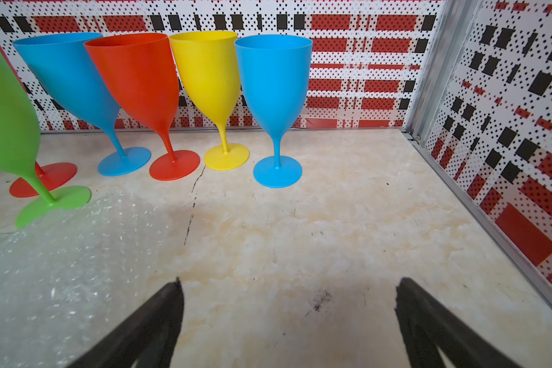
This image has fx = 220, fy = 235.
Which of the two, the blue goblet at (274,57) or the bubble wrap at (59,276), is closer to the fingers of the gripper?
blue goblet
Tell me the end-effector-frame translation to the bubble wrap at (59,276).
0.228 m left; 0.096 m down; 0.090 m forward
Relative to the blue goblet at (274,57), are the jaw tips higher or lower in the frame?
lower
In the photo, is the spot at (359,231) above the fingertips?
yes
